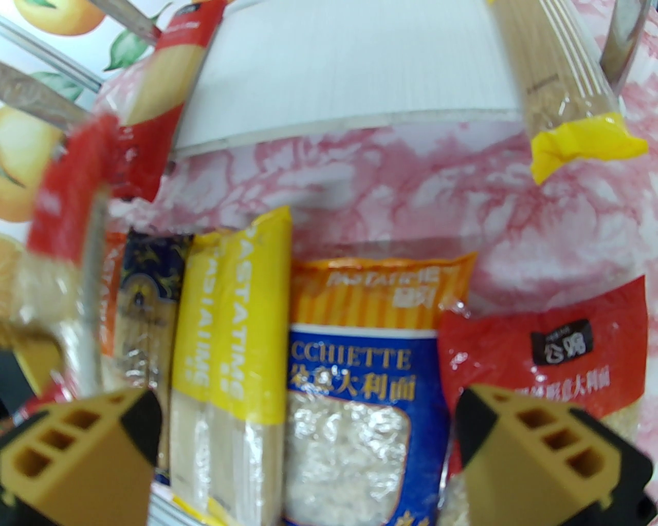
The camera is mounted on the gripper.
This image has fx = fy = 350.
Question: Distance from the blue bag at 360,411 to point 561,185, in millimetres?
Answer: Approximately 227 mm.

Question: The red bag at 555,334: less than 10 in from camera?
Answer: Yes

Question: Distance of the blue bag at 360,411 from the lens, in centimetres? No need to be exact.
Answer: I'd say 20 cm.

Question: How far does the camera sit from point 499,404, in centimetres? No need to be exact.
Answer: Around 7 cm.

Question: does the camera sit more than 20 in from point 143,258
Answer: No

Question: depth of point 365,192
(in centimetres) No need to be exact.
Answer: Approximately 28 cm.

